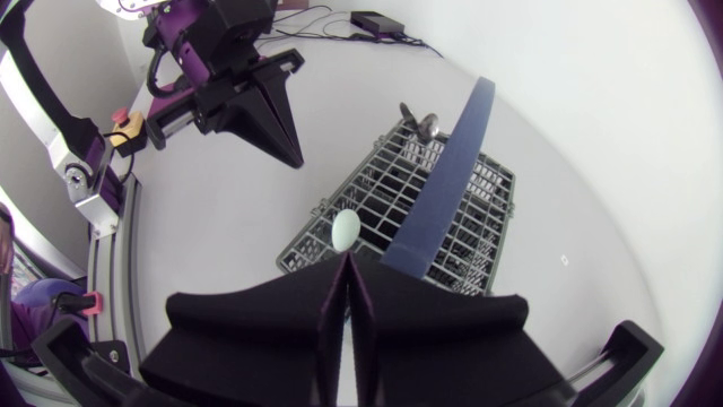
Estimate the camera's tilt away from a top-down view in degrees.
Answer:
36
